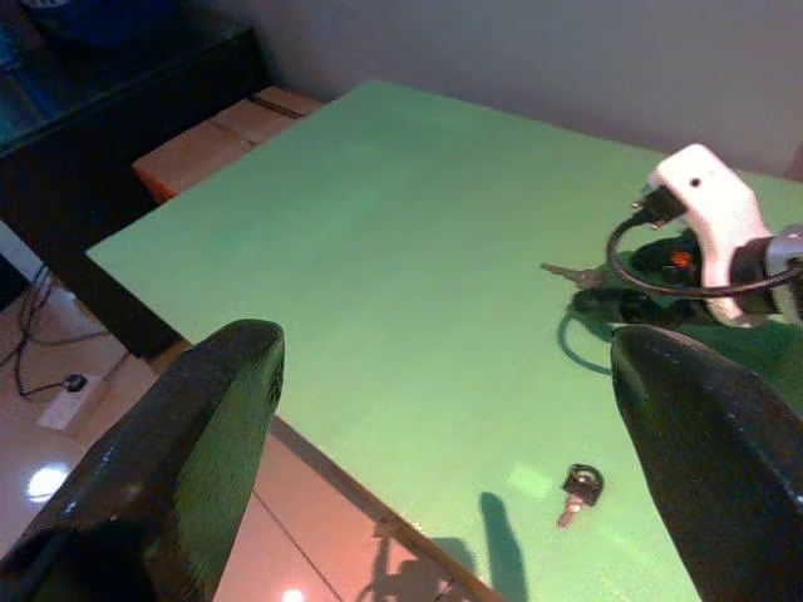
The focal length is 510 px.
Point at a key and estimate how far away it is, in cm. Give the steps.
Pixel: (584, 483)
Edges: (565, 528), (591, 466)
Apparent size = √((591 - 565)² + (528 - 466)²) = 67 px
Actual size ≈ 4.1 cm
Distance = focal length · actual size / apparent size = 510 · 4.1 / 67 = 31.2 cm
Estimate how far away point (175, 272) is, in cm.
49.3
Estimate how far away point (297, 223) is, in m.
0.523
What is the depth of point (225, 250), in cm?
50.7
